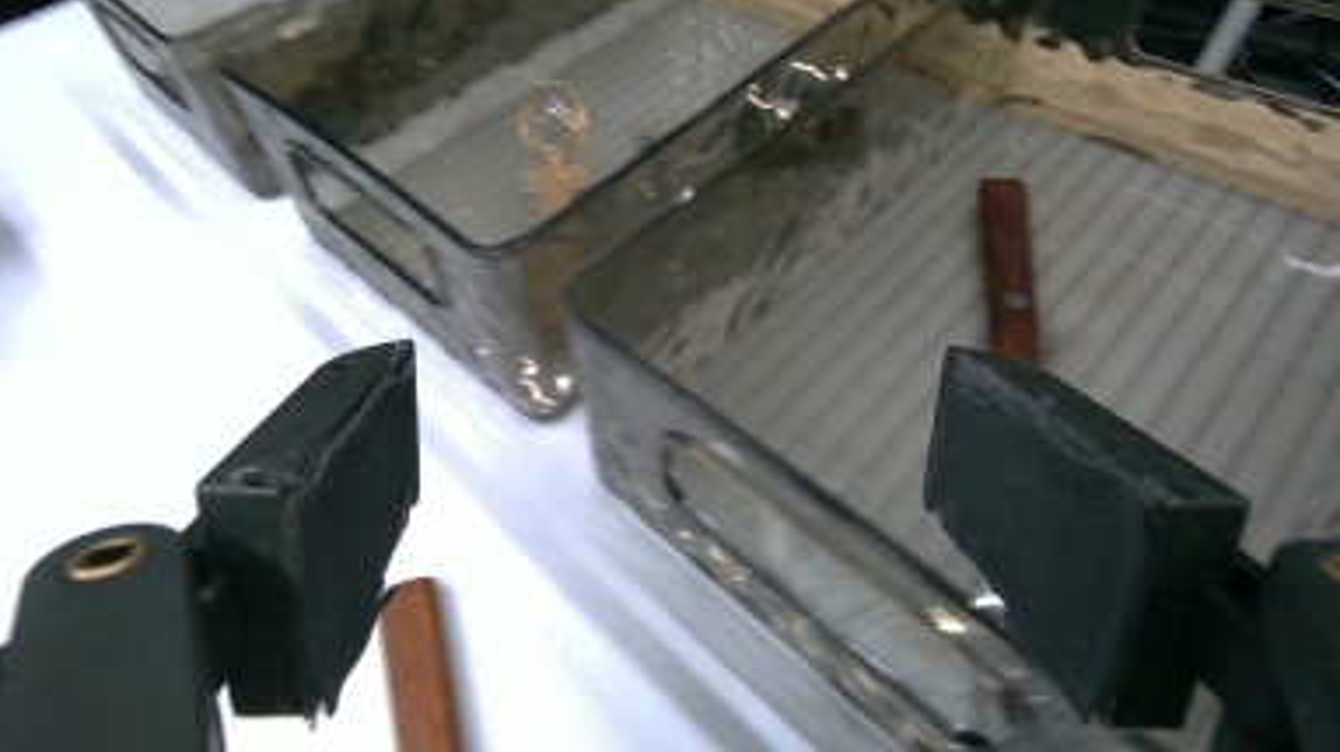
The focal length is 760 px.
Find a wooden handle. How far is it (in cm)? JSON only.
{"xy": [414, 655], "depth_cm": 19.1}
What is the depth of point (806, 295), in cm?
26.2
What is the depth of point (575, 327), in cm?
16.8
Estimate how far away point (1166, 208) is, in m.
0.273
